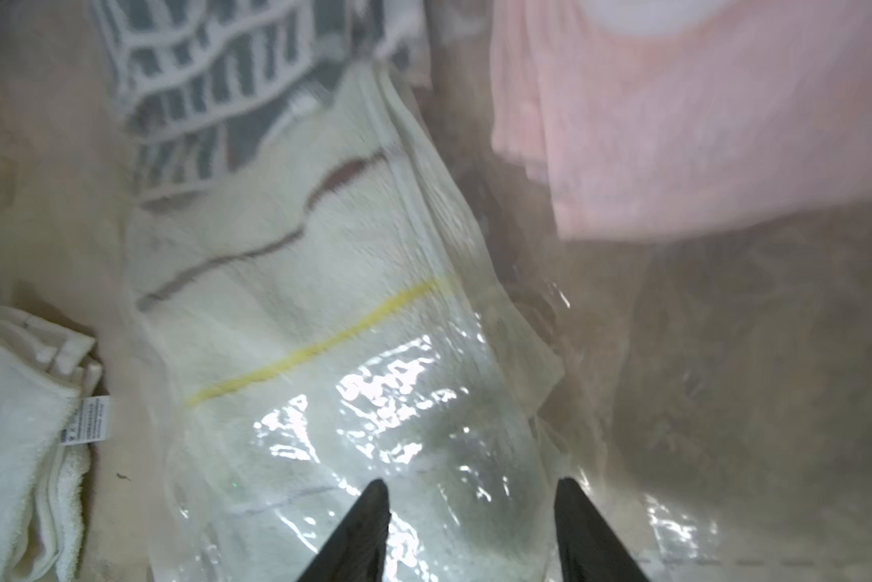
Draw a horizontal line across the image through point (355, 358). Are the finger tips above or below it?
In the image, the finger tips are below point (355, 358).

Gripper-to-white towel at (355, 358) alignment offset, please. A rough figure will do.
Slide 4 cm left and 2 cm up.

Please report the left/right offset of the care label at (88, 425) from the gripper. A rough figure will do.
Best guess: 26 cm left.

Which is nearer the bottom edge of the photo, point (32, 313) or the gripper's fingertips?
The gripper's fingertips are closer to the bottom edge than point (32, 313).

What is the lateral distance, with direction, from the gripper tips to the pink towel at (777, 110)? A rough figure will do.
Something like 8 cm right.

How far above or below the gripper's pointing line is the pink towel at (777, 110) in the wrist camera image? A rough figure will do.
Offset is 9 cm up.

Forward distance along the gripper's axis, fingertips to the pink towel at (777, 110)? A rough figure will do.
Still 4 cm.

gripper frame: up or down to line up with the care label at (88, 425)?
It's down in the gripper's frame.

